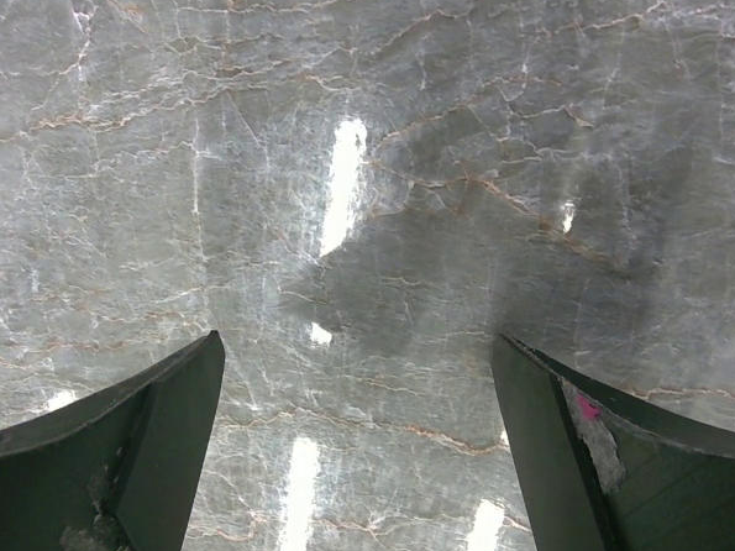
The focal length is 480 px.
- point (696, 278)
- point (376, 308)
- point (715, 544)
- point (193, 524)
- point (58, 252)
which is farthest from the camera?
point (193, 524)

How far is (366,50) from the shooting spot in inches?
5.54

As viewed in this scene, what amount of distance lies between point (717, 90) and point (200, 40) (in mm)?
147

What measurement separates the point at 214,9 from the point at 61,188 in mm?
94

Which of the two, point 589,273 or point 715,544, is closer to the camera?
point 715,544

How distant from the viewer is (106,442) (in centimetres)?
8.1

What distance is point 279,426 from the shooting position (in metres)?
0.19

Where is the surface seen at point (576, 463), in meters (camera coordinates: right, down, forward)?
(0.041, 0.037, 0.093)

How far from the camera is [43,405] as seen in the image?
22.2 centimetres

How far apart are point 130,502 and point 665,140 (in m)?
0.15

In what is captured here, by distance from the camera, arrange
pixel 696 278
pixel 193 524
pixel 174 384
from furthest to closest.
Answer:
pixel 193 524
pixel 696 278
pixel 174 384

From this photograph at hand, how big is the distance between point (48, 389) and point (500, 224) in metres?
0.21

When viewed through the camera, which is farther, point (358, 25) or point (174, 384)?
point (358, 25)

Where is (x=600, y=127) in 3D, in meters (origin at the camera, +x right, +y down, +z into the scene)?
(0.063, -0.039, 0.129)

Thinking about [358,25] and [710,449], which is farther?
[358,25]

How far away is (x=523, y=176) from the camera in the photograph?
138mm

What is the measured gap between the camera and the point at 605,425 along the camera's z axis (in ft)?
0.27

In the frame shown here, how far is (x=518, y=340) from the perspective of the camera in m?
0.15

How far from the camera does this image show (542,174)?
13.6cm

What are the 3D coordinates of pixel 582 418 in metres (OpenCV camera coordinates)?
(0.041, 0.027, 0.091)

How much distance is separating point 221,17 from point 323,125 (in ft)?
0.15

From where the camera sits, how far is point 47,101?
177 millimetres

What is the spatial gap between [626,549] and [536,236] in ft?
0.28
